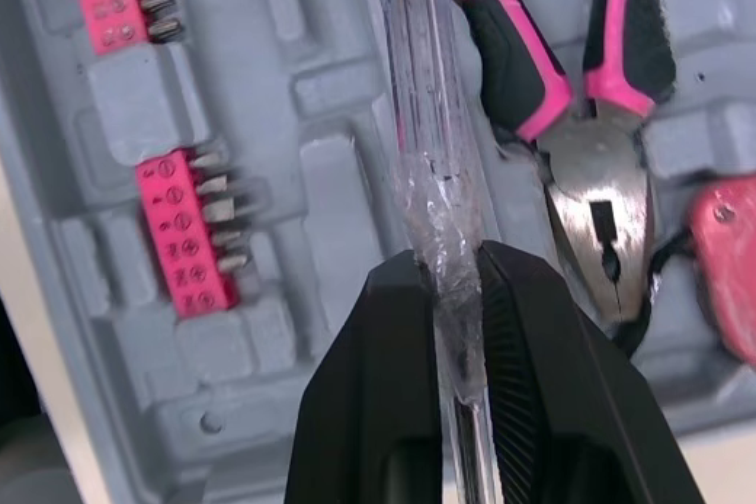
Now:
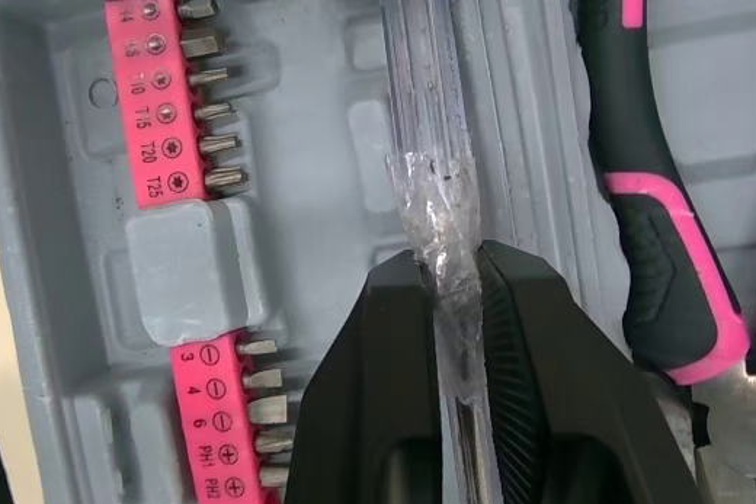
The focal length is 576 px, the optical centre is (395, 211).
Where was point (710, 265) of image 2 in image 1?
[534, 39]
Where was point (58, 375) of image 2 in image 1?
[46, 203]
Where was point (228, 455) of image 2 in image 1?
[190, 248]
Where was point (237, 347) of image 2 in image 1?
[188, 162]
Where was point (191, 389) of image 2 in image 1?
[154, 200]
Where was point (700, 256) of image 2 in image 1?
[526, 33]
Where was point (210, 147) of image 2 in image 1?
[149, 3]
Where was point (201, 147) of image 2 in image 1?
[142, 4]
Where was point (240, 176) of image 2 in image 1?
[176, 24]
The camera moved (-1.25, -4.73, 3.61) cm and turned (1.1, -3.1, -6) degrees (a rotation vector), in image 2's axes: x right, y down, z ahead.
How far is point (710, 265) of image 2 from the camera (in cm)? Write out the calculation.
Same point in image 1: (534, 39)
Lens distortion: small
Corrected for the turn = (534, 39) rotated by (-1.1, 3.1, 6) degrees = (583, 66)
Shift in y = 66 − 265 = -199 px
Pixels from centre = 66 − 211 = -145 px
Depth = (focal length × move down − pixels from centre × move ahead) / shift = (576 × (-4.73) − (-145) × 3.61) / (-199) = (-2724.48 − (-523.45)) / (-199) = -2201.03 / (-199) = 11.1 cm
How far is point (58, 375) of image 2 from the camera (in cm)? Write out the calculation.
Same point in image 1: (46, 203)
Lens distortion: small
Corrected for the turn = (46, 203) rotated by (-1.1, 3.1, 6) degrees = (90, 180)
Shift in y = 180 − 375 = -195 px
Pixels from centre = 180 − 211 = -31 px
Depth = (focal length × move down − pixels from centre × move ahead) / shift = (576 × (-4.73) − (-31) × 3.61) / (-195) = (-2724.48 − (-111.91)) / (-195) = -2612.57 / (-195) = 13.4 cm
